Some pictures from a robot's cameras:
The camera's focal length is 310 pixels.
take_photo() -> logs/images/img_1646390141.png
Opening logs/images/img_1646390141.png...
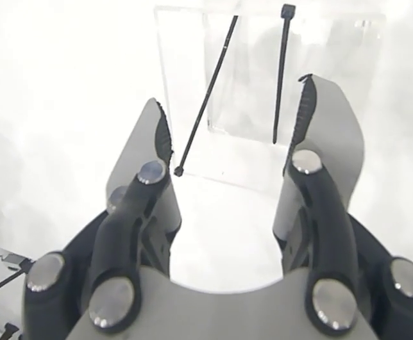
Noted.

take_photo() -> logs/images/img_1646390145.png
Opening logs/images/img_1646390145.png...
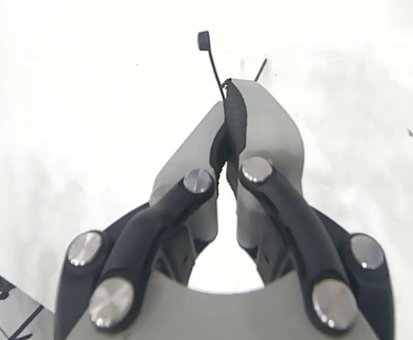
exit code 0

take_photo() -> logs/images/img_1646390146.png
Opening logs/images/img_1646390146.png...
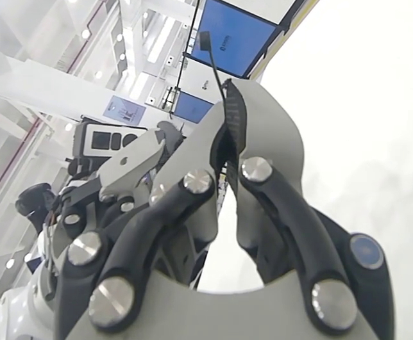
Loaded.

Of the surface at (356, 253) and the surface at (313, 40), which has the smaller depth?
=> the surface at (356, 253)
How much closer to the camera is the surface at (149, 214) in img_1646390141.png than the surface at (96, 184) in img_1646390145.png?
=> 0.296 meters
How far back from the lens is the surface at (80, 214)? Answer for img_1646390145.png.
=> 0.422 meters
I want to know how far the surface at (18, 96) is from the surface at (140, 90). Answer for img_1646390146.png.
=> 2.546 meters
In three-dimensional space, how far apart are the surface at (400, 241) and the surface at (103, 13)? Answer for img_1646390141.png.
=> 0.240 meters
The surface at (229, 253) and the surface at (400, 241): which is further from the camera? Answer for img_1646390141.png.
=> the surface at (229, 253)
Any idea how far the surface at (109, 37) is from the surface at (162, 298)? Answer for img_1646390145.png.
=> 0.295 meters
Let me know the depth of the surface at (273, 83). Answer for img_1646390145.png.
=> 0.200 meters
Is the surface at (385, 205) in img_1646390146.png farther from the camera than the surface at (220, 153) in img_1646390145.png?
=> yes
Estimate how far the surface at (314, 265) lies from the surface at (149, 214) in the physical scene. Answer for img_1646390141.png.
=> 0.043 meters
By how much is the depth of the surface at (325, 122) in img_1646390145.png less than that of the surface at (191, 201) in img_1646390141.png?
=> 0.067 meters
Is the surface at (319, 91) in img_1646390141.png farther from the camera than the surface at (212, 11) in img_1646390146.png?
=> no
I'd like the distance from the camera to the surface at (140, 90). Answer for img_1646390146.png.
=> 6.220 meters
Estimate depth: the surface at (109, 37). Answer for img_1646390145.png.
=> 0.293 meters
